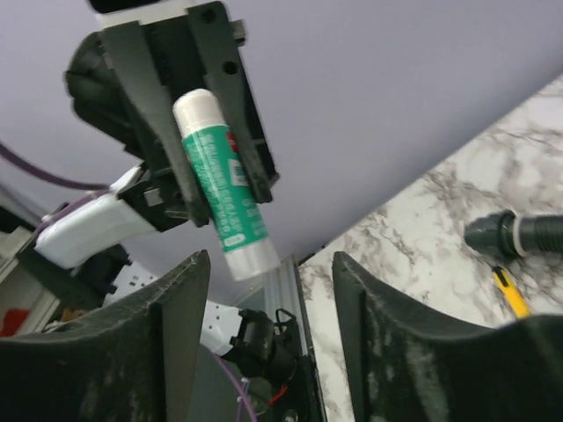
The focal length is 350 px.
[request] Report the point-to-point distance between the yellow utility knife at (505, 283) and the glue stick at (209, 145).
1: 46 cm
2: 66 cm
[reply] 1: 46 cm
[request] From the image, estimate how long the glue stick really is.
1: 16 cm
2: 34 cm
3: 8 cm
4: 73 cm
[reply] 3: 8 cm
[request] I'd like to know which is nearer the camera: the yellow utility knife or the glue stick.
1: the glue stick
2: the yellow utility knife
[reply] 1: the glue stick
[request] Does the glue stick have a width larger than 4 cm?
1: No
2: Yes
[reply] 1: No
